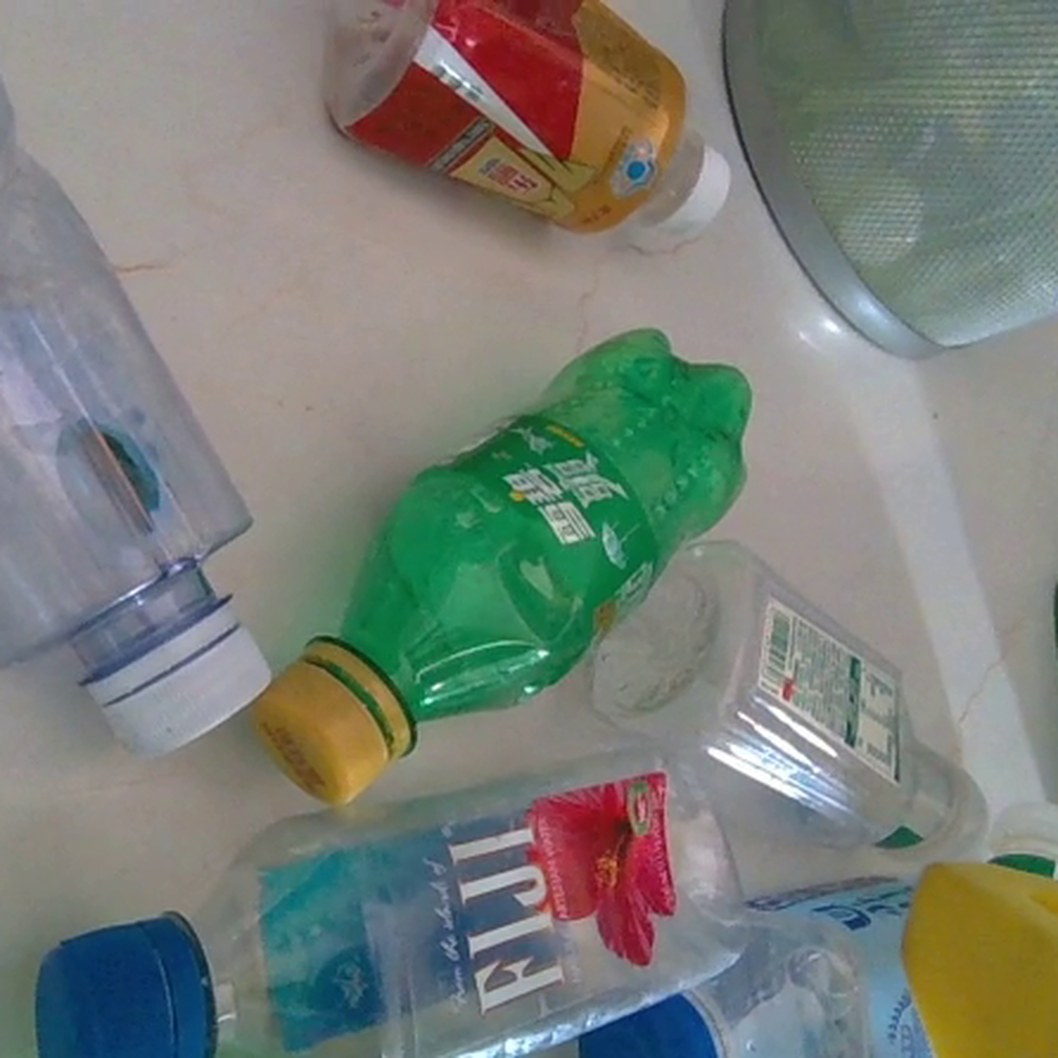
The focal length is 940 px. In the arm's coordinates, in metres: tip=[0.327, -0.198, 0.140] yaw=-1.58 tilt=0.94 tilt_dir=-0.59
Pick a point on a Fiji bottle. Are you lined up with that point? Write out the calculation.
Fiji bottle: pixel (466, 938)
Going straight down, the gripper lands at: (74, 880)
Error right in the image ≈ 0.058 m
Error up in the image ≈ -0.010 m
Image right, in the arm's axes = (cos(yaw), sin(yaw)) = (cos(-1.58), sin(-1.58)) = (-0.009, -1.000)
Image up, in the arm's axes = (-sin(yaw), cos(yaw)) = (1.000, -0.009)
Move = error right × image right + error up × image up = 0.058 × (-0.009, -1.000) + (-0.010) × (1.000, -0.009) = (-0.011, -0.058) m
New position = tip + move = (0.327, -0.198) + (-0.011, -0.058) = (0.316, -0.256) m
Distance to move = √((-0.011)² + (-0.058)²) = 0.059 m
Lined up (within 0.02 m)? 0.059 ≥ 0.02, so no
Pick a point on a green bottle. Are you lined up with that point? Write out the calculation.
Green bottle: pixel (551, 558)
Going straight down, the gripper lands at: (74, 880)
Error right in the image ≈ 0.079 m
Error up in the image ≈ 0.067 m
Image right, in the arm's axes = (cos(yaw), sin(yaw)) = (cos(-1.58), sin(-1.58)) = (-0.009, -1.000)
Image up, in the arm's axes = (-sin(yaw), cos(yaw)) = (1.000, -0.009)
Move = error right × image right + error up × image up = 0.079 × (-0.009, -1.000) + 0.067 × (1.000, -0.009) = (0.066, -0.080) m
New position = tip + move = (0.327, -0.198) + (0.066, -0.080) = (0.393, -0.278) m
Distance to move = √(0.066² + (-0.080)²) = 0.104 m
Lined up (within 0.02 m)? 0.104 ≥ 0.02, so no
